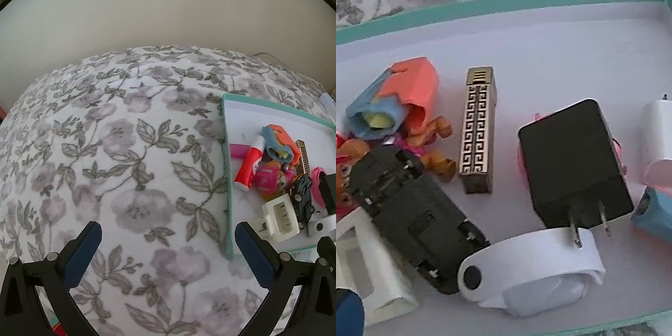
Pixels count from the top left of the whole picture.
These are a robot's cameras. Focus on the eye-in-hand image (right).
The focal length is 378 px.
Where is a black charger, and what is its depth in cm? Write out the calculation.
Position in the image: (574, 166)
Edges: (527, 182), (617, 155)
Size in pixels = √((617 − 527)² + (182 − 155)²) = 94 px
Real size ≈ 3.8 cm
Depth = focal length × real size ÷ size in pixels = 378 × 3.8 ÷ 94 = 15.3 cm
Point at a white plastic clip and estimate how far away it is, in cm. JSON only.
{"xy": [363, 270], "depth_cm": 17.0}
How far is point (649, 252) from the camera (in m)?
0.185
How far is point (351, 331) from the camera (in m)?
0.093
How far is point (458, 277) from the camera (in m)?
0.152
